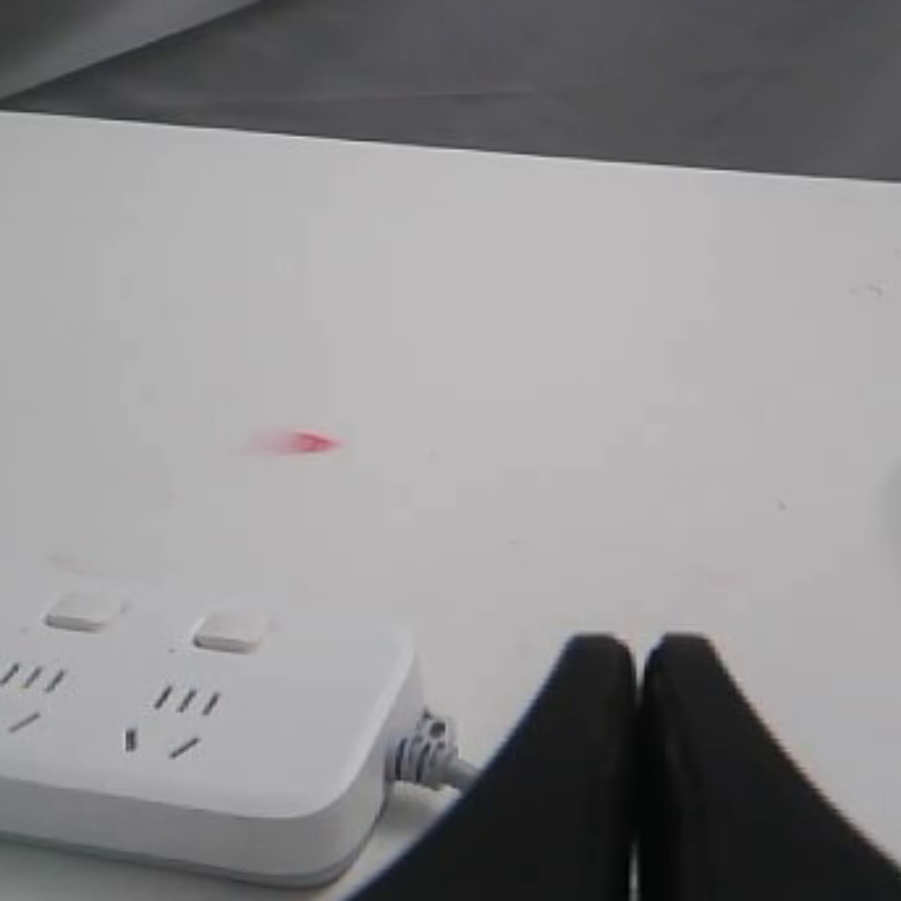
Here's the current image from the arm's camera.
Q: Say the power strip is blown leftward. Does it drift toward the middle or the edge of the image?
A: the edge
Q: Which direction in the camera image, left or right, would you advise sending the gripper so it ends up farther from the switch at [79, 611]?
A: right
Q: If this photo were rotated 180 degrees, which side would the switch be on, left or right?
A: right
